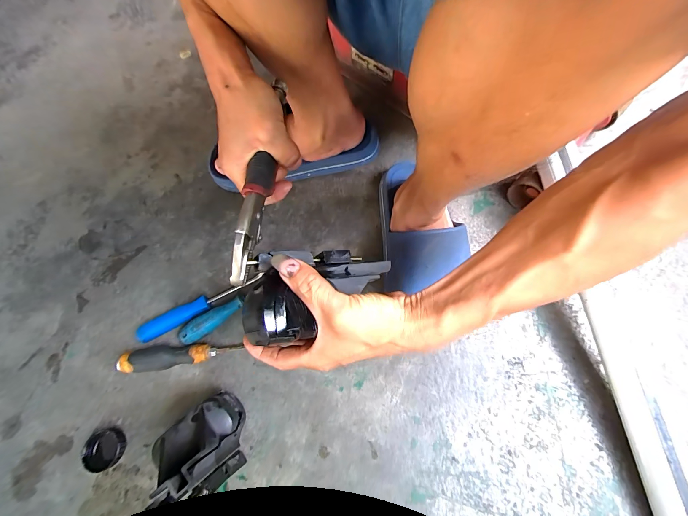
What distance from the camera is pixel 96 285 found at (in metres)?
0.438

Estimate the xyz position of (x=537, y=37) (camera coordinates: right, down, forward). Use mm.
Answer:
(71, -81, 106)

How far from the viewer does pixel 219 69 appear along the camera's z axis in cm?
26.4

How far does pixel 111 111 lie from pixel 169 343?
1.594 feet

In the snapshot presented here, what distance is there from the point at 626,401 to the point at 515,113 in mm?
395

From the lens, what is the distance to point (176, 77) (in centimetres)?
58.8

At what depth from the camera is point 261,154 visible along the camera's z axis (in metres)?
0.276

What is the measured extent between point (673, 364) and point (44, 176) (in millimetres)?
1016

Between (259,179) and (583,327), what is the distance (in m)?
0.462

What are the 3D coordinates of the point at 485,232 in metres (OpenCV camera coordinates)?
(0.224, -0.040, 0.458)

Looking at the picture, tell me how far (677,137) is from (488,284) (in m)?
0.136

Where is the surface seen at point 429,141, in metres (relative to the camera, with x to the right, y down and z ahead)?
(0.069, -0.094, 0.233)

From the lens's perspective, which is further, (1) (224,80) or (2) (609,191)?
(1) (224,80)

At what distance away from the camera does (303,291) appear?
0.221 meters

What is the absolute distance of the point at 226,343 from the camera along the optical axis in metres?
0.408

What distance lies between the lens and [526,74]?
12.1 cm

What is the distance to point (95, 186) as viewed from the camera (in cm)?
49.9

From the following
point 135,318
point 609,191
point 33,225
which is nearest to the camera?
point 609,191

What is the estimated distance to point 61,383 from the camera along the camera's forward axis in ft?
1.292

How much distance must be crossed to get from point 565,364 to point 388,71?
53.7 centimetres

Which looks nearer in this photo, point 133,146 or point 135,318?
point 135,318

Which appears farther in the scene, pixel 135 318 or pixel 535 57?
pixel 135 318

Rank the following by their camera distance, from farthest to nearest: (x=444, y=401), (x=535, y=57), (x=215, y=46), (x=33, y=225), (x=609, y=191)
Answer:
(x=33, y=225), (x=444, y=401), (x=215, y=46), (x=609, y=191), (x=535, y=57)
